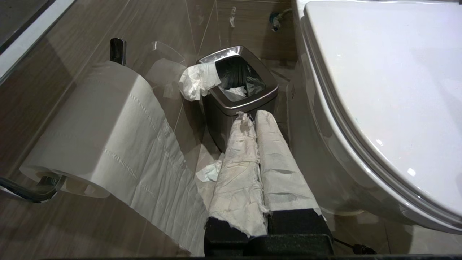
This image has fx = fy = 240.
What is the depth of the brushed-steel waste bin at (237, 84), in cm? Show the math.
Actual span ≈ 21.6 cm
Edges: (204, 111), (263, 64)
Span in pixels = √((263 - 204)² + (111 - 64)²) = 75 px
Distance from the camera = focal length · actual span / span in pixels = 240 · 21.6 / 75 = 69.1 cm
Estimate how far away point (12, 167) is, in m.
0.201
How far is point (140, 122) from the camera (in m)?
0.212
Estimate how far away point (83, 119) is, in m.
0.175
